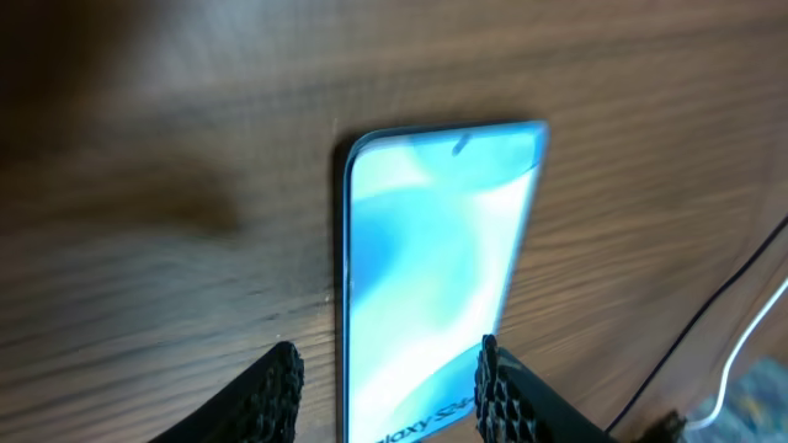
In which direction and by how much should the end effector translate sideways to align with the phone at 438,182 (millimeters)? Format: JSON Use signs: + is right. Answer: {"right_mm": 15}
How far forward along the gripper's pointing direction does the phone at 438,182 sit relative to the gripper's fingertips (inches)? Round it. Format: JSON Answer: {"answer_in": 2}
